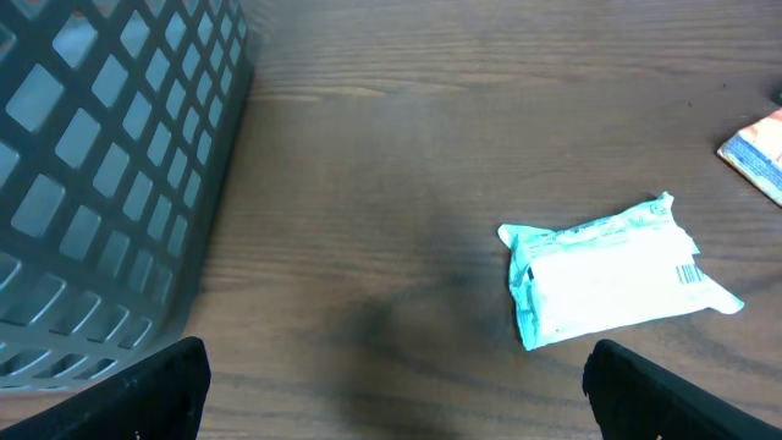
TCP line-up move for the grey basket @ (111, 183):
Left by 13.7 cm, up by 0.4 cm
left or right from the fingertips to the wipes packet:
Right
the wipes packet depth from viewpoint:
23.8 cm
TCP approach offset of the grey basket:
10.8 cm
